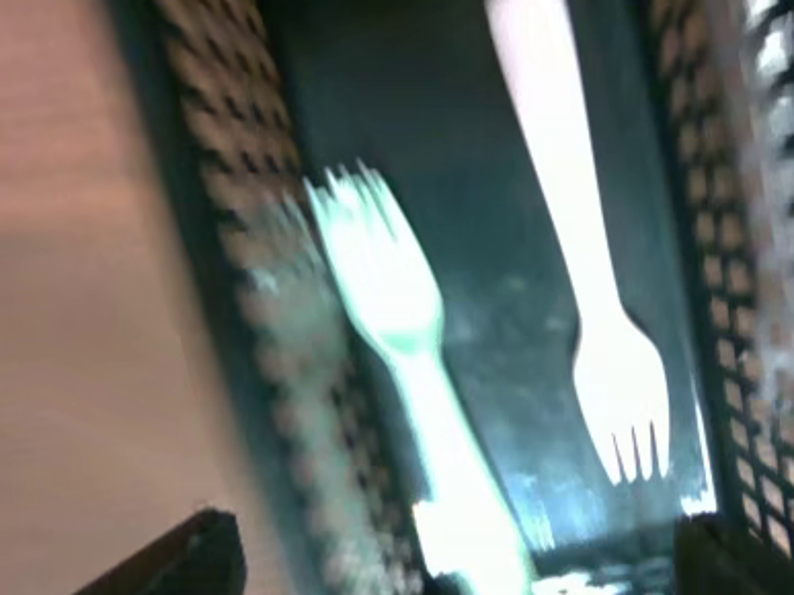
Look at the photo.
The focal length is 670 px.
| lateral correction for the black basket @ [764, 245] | right |
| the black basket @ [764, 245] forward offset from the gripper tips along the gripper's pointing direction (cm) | 7 |
